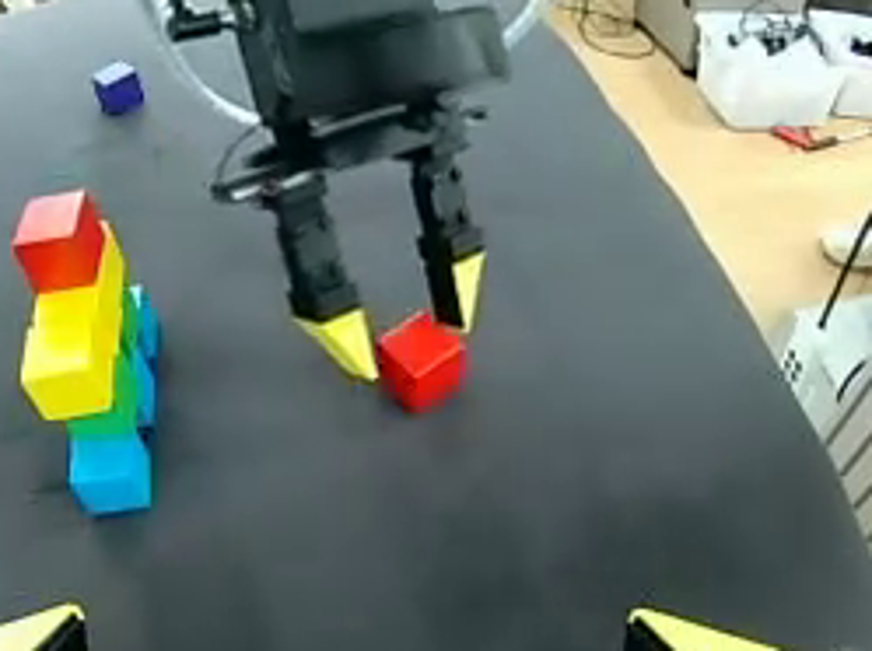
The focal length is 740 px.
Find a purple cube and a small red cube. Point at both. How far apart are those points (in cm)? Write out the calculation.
Purple cube: pixel (120, 92), depth: about 55.7 cm
Small red cube: pixel (425, 355), depth: about 34.5 cm
Gap across the image: about 30.9 cm
Depth gap = 55.7 - 34.5 = 21.2 cm
Distance = sqrt(gap across the image^2 + depth gap^2) = sqrt(30.9^2 + 21.2^2) = 37.5 cm
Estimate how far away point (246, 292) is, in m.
0.423
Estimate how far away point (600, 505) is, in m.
0.318
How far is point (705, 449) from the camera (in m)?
0.330
